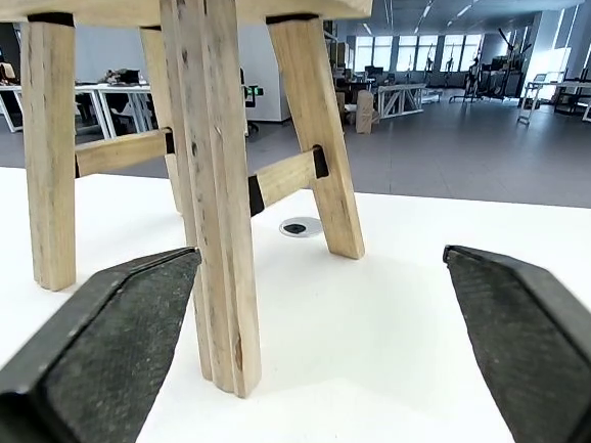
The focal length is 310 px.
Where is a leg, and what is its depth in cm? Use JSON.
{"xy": [299, 43], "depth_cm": 23.1}
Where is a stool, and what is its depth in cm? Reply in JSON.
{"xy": [182, 11], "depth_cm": 13.1}
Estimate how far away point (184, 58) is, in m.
0.14
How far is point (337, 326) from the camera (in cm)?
24.4
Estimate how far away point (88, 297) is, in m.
0.06
